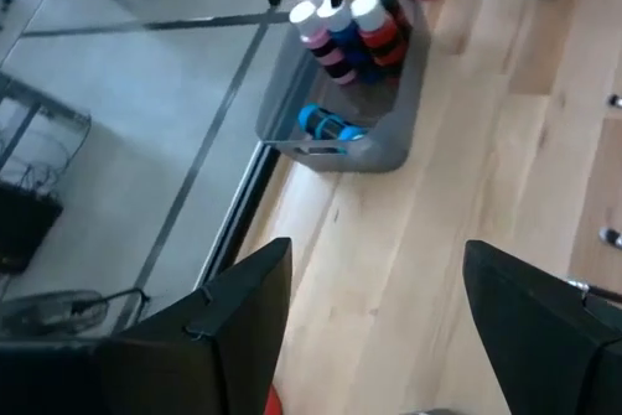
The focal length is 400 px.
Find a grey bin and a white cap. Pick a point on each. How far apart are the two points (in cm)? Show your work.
Grey bin: at (373, 154), depth ≈ 37.3 cm
White cap: at (368, 10), depth ≈ 35.6 cm
Offset in the image plane ≈ 12.6 cm
Depth offset = 37.3 − 35.6 = 1.7 cm
Straight-line distance = √(offset in the image plane² + depth offset²) = √(12.6² + 1.7²) = 12.7 cm
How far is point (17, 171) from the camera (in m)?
2.413
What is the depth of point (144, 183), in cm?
205.6
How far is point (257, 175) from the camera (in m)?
0.474
